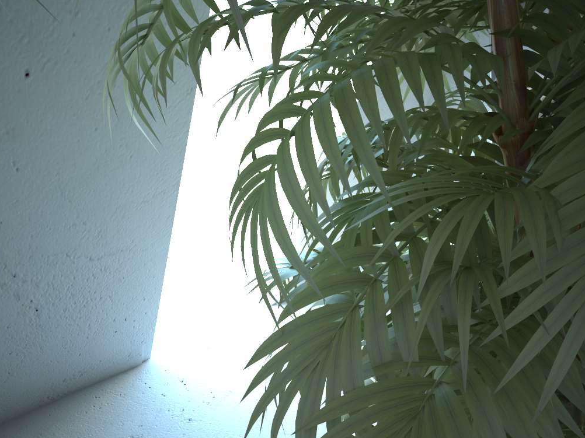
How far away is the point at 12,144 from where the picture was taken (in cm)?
116

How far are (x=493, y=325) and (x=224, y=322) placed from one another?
2.28 m

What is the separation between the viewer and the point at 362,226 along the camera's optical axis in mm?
420

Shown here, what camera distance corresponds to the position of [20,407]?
199 cm

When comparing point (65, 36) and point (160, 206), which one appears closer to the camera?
point (65, 36)

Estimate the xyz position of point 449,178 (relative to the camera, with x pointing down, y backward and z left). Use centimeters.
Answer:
(-3, -39, -12)

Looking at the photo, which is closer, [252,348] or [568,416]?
[568,416]

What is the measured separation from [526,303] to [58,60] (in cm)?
106

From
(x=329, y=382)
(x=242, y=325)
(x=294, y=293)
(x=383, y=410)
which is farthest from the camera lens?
(x=242, y=325)

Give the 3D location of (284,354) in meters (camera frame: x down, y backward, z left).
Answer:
(0.10, -0.39, 0.01)

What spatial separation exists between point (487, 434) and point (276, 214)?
195mm

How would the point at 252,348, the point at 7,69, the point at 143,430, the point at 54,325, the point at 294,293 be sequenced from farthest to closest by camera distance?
the point at 252,348
the point at 143,430
the point at 54,325
the point at 7,69
the point at 294,293

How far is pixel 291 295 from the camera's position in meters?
0.75

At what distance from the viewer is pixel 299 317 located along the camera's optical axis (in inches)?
15.5

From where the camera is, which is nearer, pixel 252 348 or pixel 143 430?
pixel 143 430

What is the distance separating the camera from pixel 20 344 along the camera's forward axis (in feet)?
5.58

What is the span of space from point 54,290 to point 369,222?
145cm

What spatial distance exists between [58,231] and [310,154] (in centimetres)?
126

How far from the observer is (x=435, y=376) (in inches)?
19.7

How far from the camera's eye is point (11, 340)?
1661mm

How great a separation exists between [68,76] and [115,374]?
1.52 meters

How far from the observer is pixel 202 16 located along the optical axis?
1.20m

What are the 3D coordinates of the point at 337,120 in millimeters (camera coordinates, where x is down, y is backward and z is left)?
(-368, -1931, -169)
